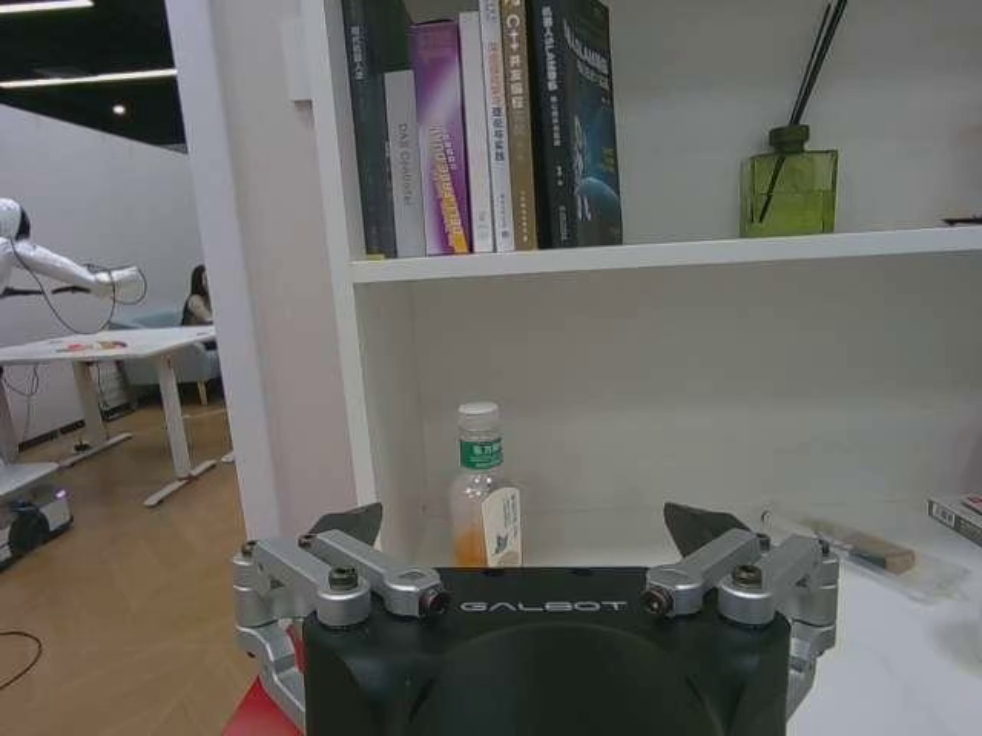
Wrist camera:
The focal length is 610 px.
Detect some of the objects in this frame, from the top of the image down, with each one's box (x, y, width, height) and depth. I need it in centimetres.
white book: [480, 0, 36, 251], 49.6 cm
brown book: [502, 0, 37, 250], 47.4 cm
black book: [531, 0, 92, 247], 52.7 cm
black book: [342, 0, 69, 258], 50.7 cm
white book: [459, 12, 35, 241], 49.5 cm
purple book: [410, 20, 61, 235], 50.2 cm
white book: [385, 71, 40, 187], 53.0 cm
green glass diffuser bottle: [741, 124, 97, 114], 63.2 cm
grey sofa: [110, 310, 111, 95], 447.2 cm
white table: [0, 327, 216, 179], 278.5 cm
clear plastic bottle: [450, 402, 72, 165], 53.0 cm
white table: [413, 500, 569, 236], 46.4 cm

